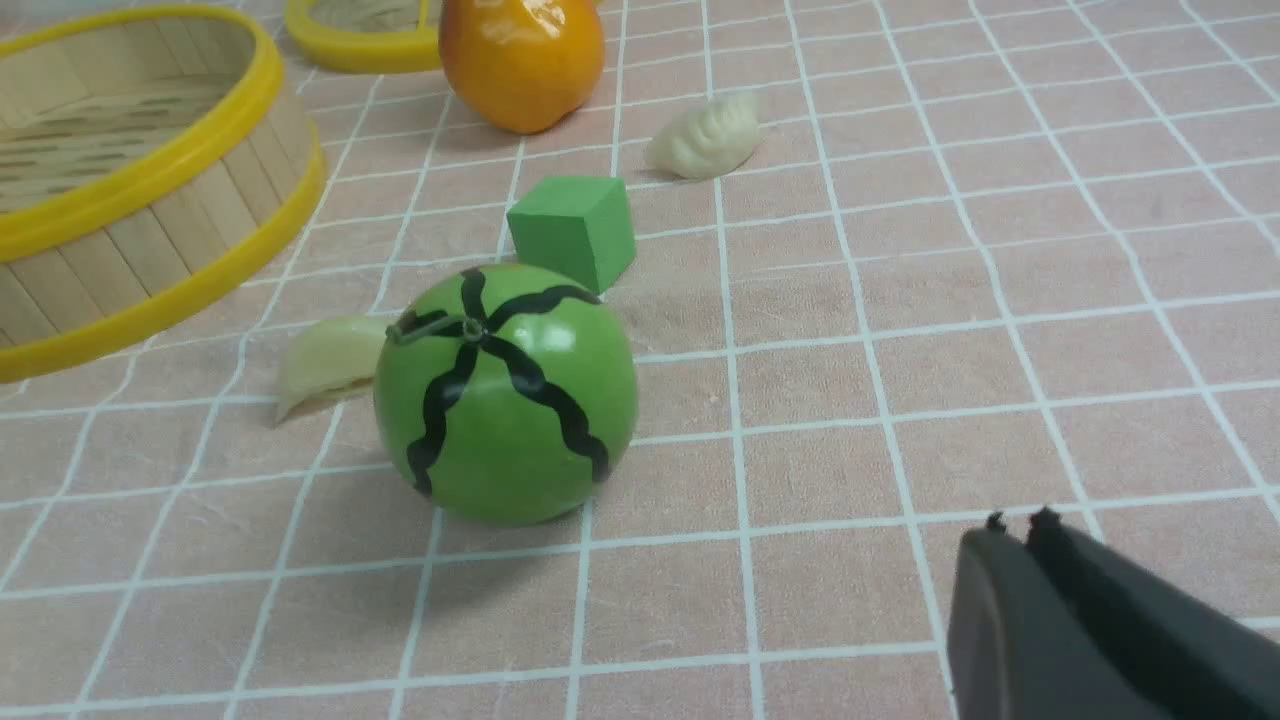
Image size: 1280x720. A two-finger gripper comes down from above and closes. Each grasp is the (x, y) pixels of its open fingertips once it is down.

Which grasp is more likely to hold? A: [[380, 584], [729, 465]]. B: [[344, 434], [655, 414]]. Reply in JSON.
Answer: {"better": "B", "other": "misses"}

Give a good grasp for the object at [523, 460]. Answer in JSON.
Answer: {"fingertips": [[355, 451], [657, 341]]}

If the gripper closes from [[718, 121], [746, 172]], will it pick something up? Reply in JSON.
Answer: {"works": true}

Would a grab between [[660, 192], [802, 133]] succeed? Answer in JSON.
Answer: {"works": false, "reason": "slips"}

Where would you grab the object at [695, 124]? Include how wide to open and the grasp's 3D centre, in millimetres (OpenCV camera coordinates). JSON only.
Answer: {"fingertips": [[644, 179], [779, 119]], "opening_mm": 73, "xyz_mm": [25, -104, 414]}

